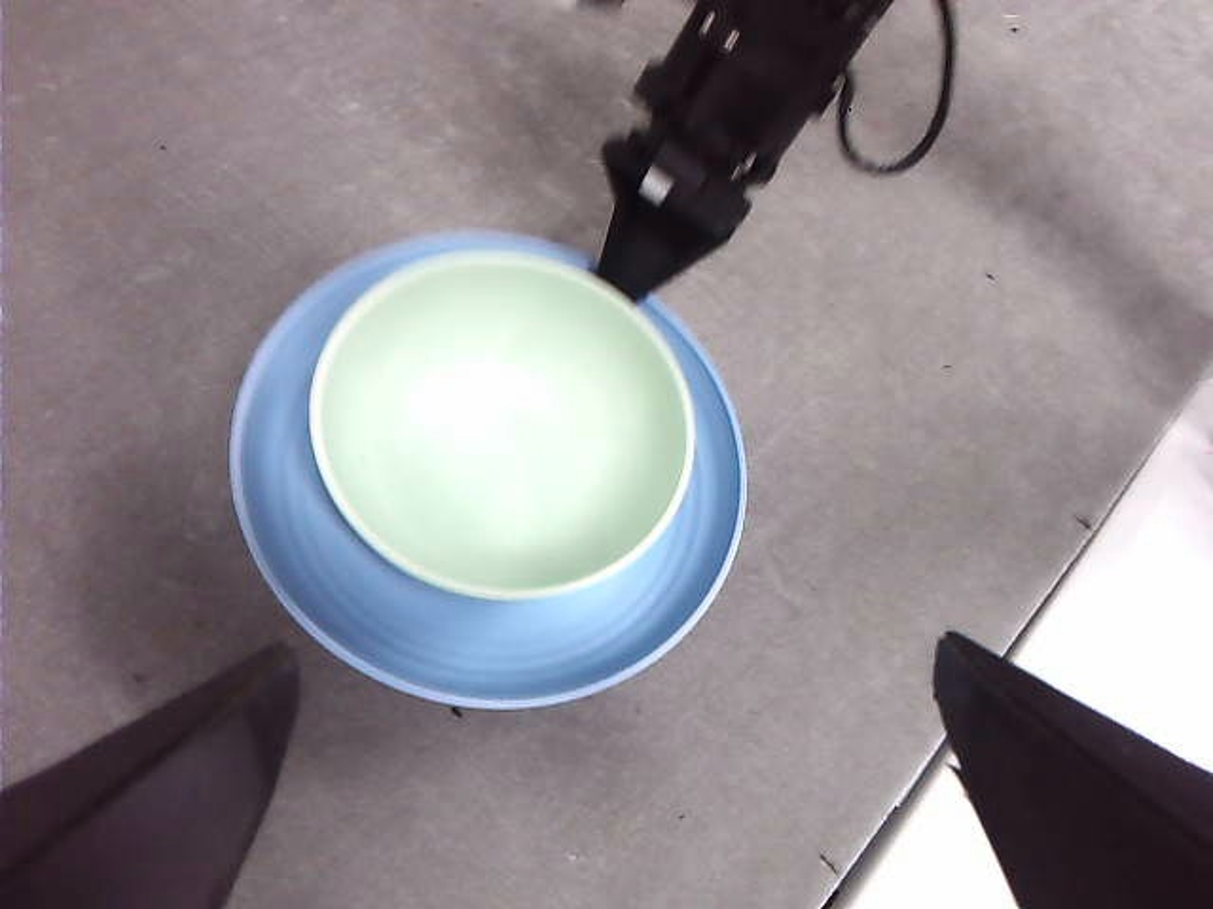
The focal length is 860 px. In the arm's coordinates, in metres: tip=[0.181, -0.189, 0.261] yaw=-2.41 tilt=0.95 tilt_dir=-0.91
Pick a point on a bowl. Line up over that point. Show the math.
Bowl: pixel (503, 423)
Going straight down, the gripper lands at: (563, 892)
Gap right in the image ≈ -0.033 m
Gap up in the image ≈ 0.167 m
Image right, in the arm's axes = (cos(yaw), sin(yaw)) = (cos(-2.41), sin(-2.41)) = (-0.744, -0.668)
Image up, in the arm's axes = (-sin(yaw), cos(yaw)) = (0.668, -0.744)
Move = gap right * image right + gap up * image up = -0.033 * (-0.744, -0.668) + 0.167 * (0.668, -0.744) = (0.136, -0.102) m
Goal = tip + move = (0.181, -0.189) + (0.136, -0.102) = (0.317, -0.291) m
Length of the move = sqrt(0.136^2 + (-0.102)^2) = 0.170 m
Lined up before the move (within 0.02 m)? 0.170 >= 0.02, so no
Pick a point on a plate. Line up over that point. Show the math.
Plate: pixel (571, 654)
Going straight down, the gripper lands at: (563, 892)
Gap right in the image ≈ -0.002 m
Gap up in the image ≈ 0.073 m
Image right, in the arm's axes = (cos(yaw), sin(yaw)) = (cos(-2.41), sin(-2.41)) = (-0.744, -0.668)
Image up, in the arm's axes = (-sin(yaw), cos(yaw)) = (0.668, -0.744)
Move = gap right * image right + gap up * image up = -0.002 * (-0.744, -0.668) + 0.073 * (0.668, -0.744) = (0.050, -0.053) m
Goal = tip + move = (0.181, -0.189) + (0.050, -0.053) = (0.231, -0.242) m
Length of the move = sqrt(0.050^2 + (-0.053)^2) = 0.073 m
Lined up before the move (within 0.02 m)? 0.073 >= 0.02, so no
